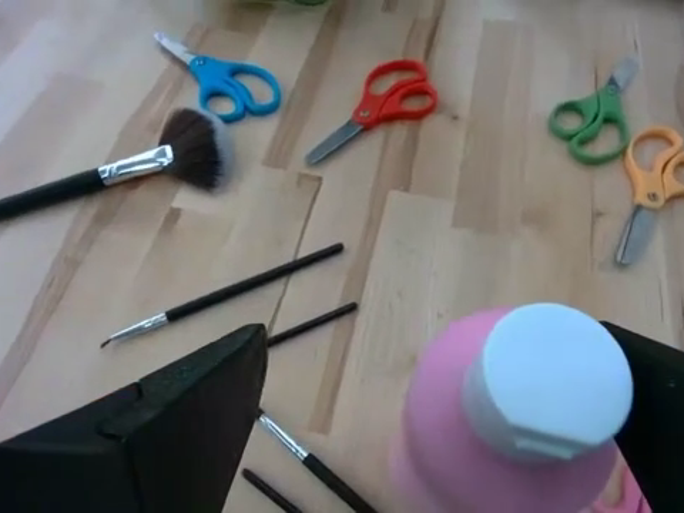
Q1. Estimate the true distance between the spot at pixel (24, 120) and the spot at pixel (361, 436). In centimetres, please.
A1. 31.8 cm.

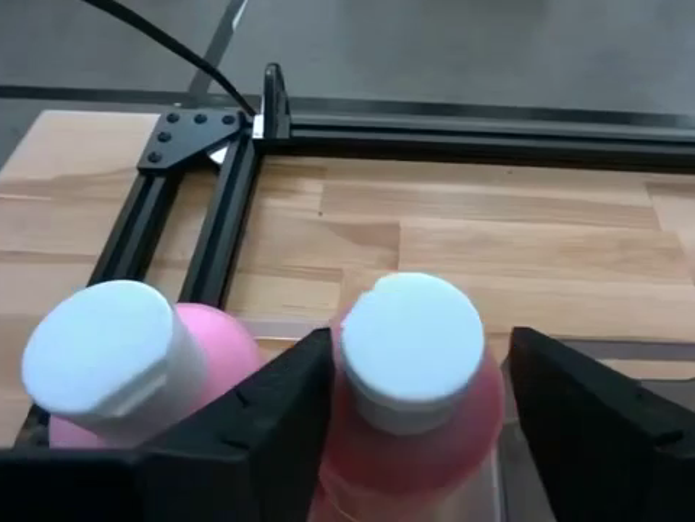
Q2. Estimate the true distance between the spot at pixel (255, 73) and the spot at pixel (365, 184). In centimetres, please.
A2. 177.9 cm.

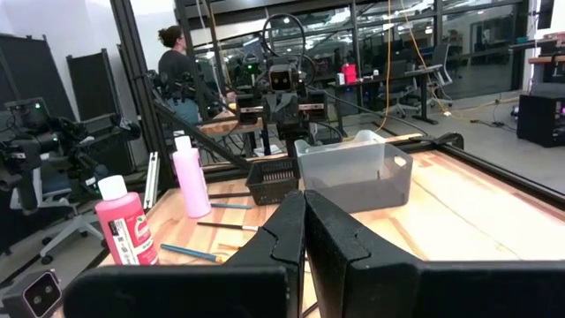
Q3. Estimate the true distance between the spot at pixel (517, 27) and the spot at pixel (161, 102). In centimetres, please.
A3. 587.0 cm.

